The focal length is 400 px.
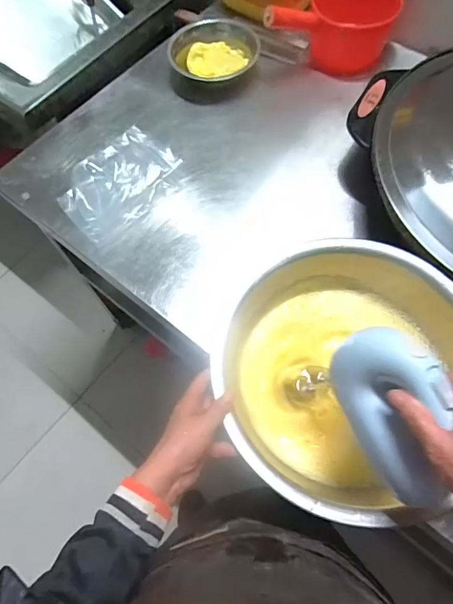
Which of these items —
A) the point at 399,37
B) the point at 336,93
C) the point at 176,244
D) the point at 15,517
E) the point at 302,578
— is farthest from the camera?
the point at 15,517

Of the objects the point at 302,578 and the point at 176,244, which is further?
the point at 176,244

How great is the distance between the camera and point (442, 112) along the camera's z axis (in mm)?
609

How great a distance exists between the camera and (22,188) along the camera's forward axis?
28.94 inches

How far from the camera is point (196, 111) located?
0.809 meters

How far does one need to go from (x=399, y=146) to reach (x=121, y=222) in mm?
464

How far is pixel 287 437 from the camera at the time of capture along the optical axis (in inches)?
20.26

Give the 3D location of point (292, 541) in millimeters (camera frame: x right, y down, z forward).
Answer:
(69, 252, 420)

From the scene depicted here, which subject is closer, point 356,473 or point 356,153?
point 356,473

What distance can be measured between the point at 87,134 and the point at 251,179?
342 mm

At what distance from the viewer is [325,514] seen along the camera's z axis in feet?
1.389

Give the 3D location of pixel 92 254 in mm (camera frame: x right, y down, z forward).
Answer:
(-229, -82, 684)

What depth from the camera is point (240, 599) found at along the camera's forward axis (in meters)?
0.284

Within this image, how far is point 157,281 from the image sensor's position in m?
0.656

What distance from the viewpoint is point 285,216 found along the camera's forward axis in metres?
0.705

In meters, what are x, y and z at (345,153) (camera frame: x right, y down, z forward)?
(0.215, -0.269, 0.724)

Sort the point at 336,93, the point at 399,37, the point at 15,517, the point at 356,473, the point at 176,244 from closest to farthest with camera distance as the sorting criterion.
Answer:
the point at 356,473, the point at 176,244, the point at 336,93, the point at 399,37, the point at 15,517

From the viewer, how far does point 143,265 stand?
67.0 cm

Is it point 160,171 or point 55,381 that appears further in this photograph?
point 55,381

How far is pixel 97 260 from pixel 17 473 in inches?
37.64

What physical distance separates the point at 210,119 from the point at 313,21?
265 millimetres

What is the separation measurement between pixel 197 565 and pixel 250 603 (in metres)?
0.084

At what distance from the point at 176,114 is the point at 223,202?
236 millimetres
